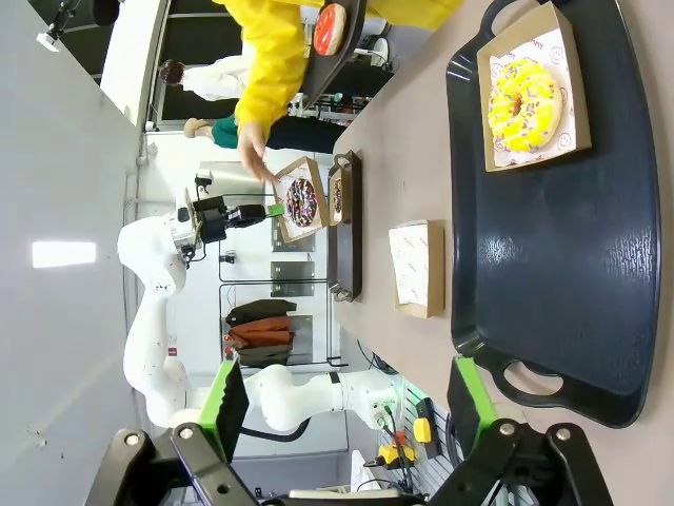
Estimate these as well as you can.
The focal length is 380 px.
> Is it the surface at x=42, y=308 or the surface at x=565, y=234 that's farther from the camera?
the surface at x=42, y=308
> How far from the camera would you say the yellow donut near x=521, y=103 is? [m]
0.31 meters
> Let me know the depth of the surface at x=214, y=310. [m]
4.29 meters
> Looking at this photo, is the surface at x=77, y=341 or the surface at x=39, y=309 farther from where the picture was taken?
the surface at x=77, y=341
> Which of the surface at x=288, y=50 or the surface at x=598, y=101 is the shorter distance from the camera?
the surface at x=598, y=101
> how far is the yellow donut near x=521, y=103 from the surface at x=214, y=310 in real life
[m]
4.36 meters
